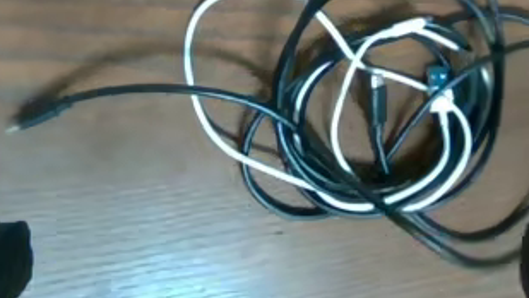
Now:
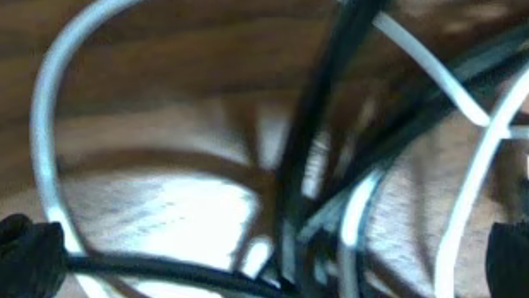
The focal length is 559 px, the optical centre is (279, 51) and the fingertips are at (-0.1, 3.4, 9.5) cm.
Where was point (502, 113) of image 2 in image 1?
[358, 55]
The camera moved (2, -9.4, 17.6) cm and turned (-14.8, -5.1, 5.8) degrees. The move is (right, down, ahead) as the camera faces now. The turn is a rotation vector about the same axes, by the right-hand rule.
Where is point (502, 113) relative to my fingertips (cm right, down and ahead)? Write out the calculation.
In image 1: (358, 55)
Lens distortion: small
Without the rotation = (358, 55) rotated by (14.8, 5.1, -5.8) degrees = (406, -105)
Disparity in y = -105 - 113 = -218 px
Pixels from centre = -105 - 51 = -156 px
Depth = (focal length * move down - pixels from centre * move ahead) / disparity = (559 * (-9.4) - (-156) * 17.6) / (-218) = (-5254.6 - (-2745.6)) / (-218) = -2509 / (-218) = 11.5 cm
Right of the camera = (x - centre x) * depth / focal length = (502 - 279) * 11.5 / 559 = 4.6 cm
Down from the camera = (y - centre y) * depth / focal length = (113 - 51) * 11.5 / 559 = 1.3 cm
From the fingertips = (right, down, depth) - fingertips = (4.6, 1.3, 11.5) - (-0.1, 3.4, 9.5) = (4.7, -2.1, 2.0) cm
Would the fingertips close on that exact spot? no
